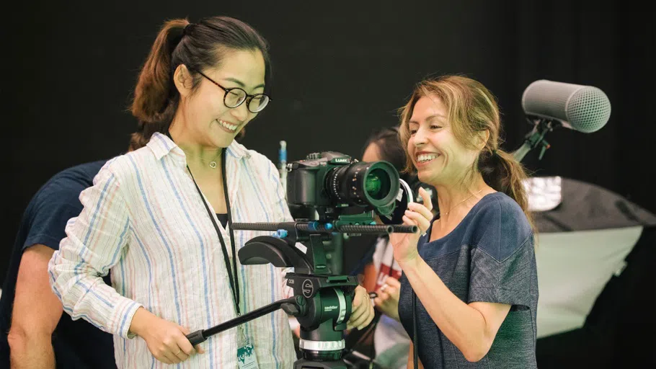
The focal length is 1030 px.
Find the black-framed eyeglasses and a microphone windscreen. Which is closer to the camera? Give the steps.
Black-framed eyeglasses: at (241, 97), depth ~ 203.4 cm
Microphone windscreen: at (568, 104), depth ~ 238.5 cm
Depths: 203.4 < 238.5
Closer to the camera: black-framed eyeglasses
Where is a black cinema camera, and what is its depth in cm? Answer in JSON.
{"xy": [342, 184], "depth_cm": 177.1}
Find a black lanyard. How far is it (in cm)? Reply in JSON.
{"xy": [223, 243], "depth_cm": 198.5}
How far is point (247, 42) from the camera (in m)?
2.059
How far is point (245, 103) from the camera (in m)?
2.040
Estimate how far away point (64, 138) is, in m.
3.007
